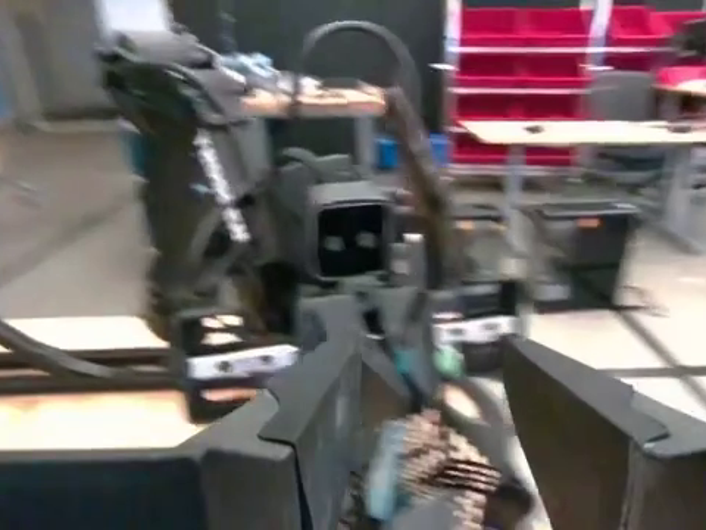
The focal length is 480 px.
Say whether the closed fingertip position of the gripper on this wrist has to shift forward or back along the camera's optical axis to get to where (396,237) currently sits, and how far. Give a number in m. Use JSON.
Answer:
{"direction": "forward", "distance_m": 0.155}

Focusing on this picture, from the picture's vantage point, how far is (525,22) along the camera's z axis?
4192mm

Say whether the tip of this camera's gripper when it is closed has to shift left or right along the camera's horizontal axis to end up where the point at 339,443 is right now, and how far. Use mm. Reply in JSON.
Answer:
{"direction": "left", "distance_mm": 21}

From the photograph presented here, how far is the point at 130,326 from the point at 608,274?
2.683 metres

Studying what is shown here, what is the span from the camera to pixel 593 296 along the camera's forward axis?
9.028 ft

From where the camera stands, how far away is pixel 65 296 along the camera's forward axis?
9.152ft

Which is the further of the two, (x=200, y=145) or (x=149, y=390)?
(x=149, y=390)

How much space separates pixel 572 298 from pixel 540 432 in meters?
2.971

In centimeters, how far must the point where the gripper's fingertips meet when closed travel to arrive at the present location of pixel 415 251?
15.6

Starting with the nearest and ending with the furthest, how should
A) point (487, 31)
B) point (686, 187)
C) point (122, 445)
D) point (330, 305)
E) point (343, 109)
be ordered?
point (330, 305), point (122, 445), point (343, 109), point (686, 187), point (487, 31)

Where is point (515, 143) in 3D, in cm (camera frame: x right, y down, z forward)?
(107.3, -80.0, 307.1)

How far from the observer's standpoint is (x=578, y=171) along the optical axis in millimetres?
4117

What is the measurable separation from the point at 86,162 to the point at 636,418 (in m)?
6.390

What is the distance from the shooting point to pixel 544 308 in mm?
2771

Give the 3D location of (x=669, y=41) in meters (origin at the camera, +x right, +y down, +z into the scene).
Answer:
(2.811, -1.980, 4.005)

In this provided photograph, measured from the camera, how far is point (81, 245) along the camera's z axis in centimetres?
347.9

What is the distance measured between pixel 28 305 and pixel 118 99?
2772 mm

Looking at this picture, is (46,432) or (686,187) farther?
(686,187)

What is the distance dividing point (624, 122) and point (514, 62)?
119.6 cm

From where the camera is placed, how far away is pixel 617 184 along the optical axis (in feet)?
13.139

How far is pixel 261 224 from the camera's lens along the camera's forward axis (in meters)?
0.368

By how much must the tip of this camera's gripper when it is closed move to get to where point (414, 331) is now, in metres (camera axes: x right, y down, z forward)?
(0.010, 0.011, 0.110)

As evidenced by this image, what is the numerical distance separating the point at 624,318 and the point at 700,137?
1420 millimetres

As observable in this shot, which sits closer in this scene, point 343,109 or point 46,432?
point 46,432

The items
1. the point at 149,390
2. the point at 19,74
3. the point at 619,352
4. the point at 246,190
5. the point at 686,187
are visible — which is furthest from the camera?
the point at 19,74

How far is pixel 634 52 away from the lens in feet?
13.373

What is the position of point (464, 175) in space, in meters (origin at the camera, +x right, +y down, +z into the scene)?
(1.089, -0.868, 4.594)
